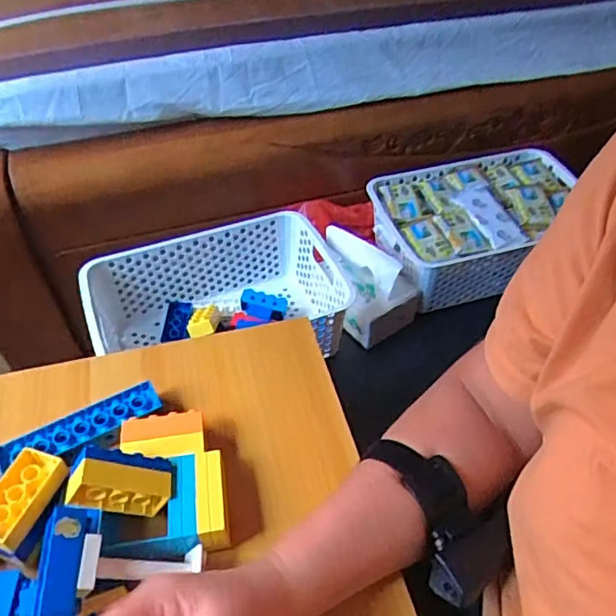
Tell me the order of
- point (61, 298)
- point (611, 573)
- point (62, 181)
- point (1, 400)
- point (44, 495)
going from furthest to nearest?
point (61, 298) > point (62, 181) > point (1, 400) > point (44, 495) > point (611, 573)

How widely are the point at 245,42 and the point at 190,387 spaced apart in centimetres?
54.1

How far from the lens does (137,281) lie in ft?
2.602

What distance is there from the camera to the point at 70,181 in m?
0.801

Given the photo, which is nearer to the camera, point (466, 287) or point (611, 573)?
point (611, 573)

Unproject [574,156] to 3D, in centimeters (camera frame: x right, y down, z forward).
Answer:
(48.7, -27.6, 103.5)

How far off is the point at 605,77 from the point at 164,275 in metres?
0.829

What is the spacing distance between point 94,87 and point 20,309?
351mm

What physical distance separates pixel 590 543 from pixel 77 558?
0.963 feet

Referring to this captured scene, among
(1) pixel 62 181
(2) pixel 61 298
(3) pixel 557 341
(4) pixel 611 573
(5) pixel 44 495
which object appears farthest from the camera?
(2) pixel 61 298

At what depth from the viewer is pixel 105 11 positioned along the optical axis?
90.1cm

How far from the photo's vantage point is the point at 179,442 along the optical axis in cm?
44.4

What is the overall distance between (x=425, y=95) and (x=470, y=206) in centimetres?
20.8

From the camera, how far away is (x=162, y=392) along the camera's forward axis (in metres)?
0.516

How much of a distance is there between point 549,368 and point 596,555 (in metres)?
0.108

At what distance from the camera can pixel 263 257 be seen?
0.854 meters

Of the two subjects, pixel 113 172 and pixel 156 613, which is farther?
pixel 113 172

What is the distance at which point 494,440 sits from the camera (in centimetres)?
41.3

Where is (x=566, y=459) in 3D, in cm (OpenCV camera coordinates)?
(14.0, 8.2, 30.5)

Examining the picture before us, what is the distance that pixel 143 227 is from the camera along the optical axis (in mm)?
869

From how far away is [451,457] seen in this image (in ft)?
1.323

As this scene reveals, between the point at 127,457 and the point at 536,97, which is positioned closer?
the point at 127,457

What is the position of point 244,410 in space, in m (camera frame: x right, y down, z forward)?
(-0.057, 0.092, 0.509)
